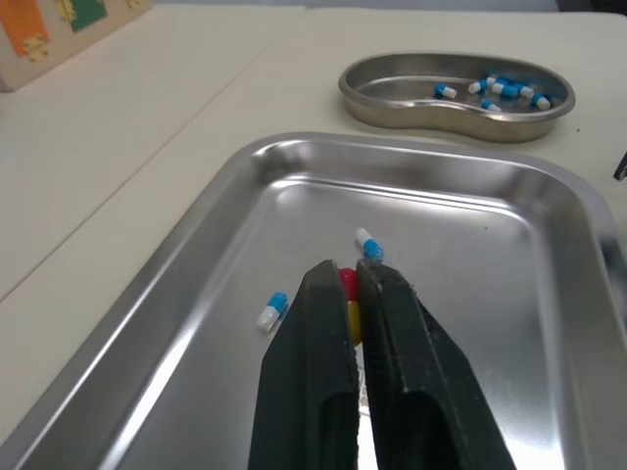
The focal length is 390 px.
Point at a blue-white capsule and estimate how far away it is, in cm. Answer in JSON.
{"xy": [275, 308], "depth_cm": 18.2}
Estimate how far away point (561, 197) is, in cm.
20.5
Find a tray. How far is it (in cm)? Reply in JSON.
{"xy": [386, 88], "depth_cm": 33.8}
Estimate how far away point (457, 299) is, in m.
0.184
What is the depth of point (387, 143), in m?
0.245
